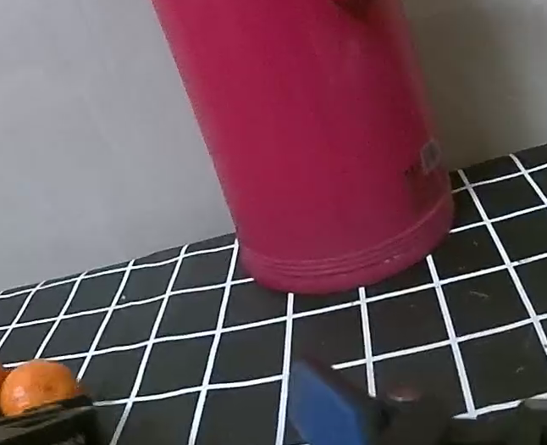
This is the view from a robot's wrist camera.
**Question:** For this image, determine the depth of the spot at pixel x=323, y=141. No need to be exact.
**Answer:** 12 inches

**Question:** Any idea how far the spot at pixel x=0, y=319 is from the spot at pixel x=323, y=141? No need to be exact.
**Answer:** 11 inches

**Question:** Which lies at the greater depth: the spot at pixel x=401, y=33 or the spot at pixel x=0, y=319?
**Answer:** the spot at pixel x=0, y=319

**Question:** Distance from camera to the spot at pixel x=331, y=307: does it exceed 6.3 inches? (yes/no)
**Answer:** yes

